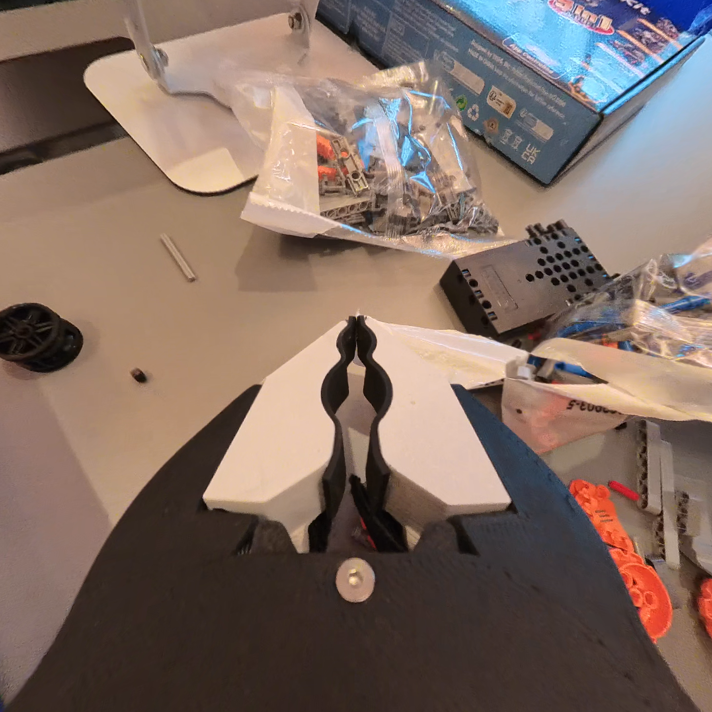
[INFO] lens-to-point at (x=51, y=121) distance: 23.4 centimeters.
[INFO] lens-to-point at (x=554, y=409) distance: 13.9 centimeters.
[INFO] lens-to-point at (x=380, y=116) distance: 21.7 centimeters.
[INFO] lens-to-point at (x=520, y=523) distance: 6.0 centimeters.
[INFO] lens-to-point at (x=157, y=277) distance: 19.9 centimeters.
[INFO] lens-to-point at (x=362, y=471) distance: 17.2 centimeters.
[INFO] the point at (x=157, y=277) → the point at (x=554, y=409) length: 22.9 centimeters.
[INFO] the point at (x=283, y=2) depth: 33.6 centimeters.
